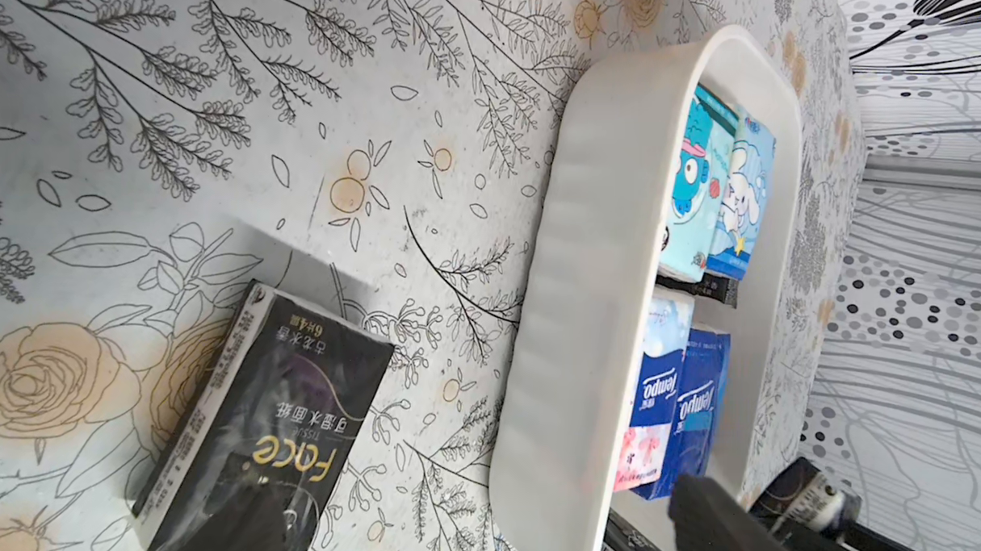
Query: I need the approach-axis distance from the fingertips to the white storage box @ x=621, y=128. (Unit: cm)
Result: 14.6
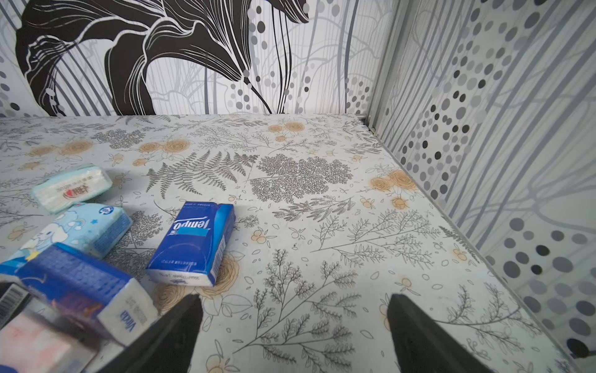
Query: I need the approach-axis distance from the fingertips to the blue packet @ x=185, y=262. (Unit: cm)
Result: 6.4
